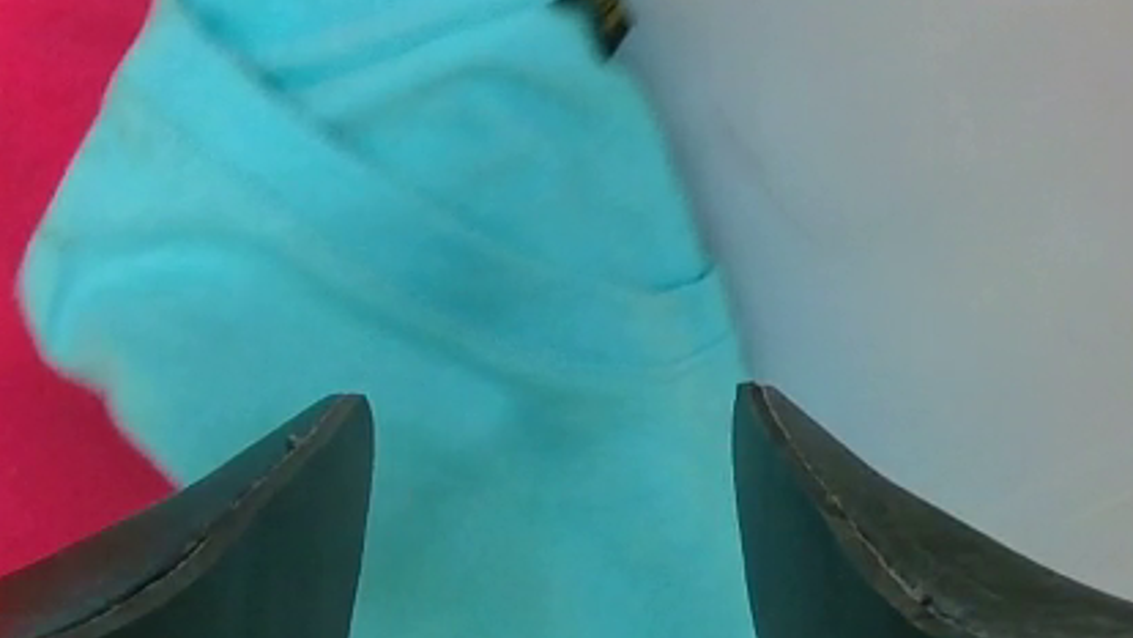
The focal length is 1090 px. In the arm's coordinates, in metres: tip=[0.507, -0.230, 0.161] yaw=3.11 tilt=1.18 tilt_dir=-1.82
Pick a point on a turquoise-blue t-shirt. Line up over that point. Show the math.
Turquoise-blue t-shirt: at (433, 299)
Going straight down, the gripper lands at: (394, 460)
Gap right in the image ≈ 0.005 m
Gap up in the image ≈ 0.031 m
Image right, in the arm's axes = (cos(yaw), sin(yaw)) = (cos(3.11), sin(3.11)) = (-1.000, 0.032)
Image up, in the arm's axes = (-sin(yaw), cos(yaw)) = (-0.032, -1.000)
Move = gap right * image right + gap up * image up = 0.005 * (-1.000, 0.032) + 0.031 * (-0.032, -1.000) = (-0.006, -0.031) m
Goal = tip + move = (0.507, -0.230) + (-0.006, -0.031) = (0.501, -0.261) m
Length of the move = sqrt((-0.006)^2 + (-0.031)^2) = 0.032 m
Lined up to begin with (within 0.02 m)? 0.032 >= 0.02, so no
